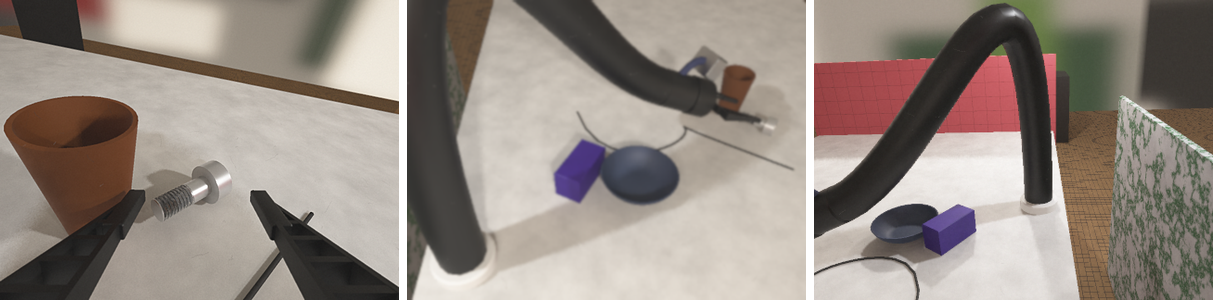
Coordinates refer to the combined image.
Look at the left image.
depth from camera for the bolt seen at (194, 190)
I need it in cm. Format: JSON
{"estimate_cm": 17.7}
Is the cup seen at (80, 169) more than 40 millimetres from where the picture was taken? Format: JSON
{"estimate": true}
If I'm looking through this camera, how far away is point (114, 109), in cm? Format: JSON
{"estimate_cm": 14.5}
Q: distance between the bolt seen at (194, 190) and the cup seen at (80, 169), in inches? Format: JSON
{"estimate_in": 3.8}
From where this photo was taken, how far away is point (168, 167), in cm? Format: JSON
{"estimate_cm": 23.8}
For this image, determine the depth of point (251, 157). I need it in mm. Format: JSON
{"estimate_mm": 279}
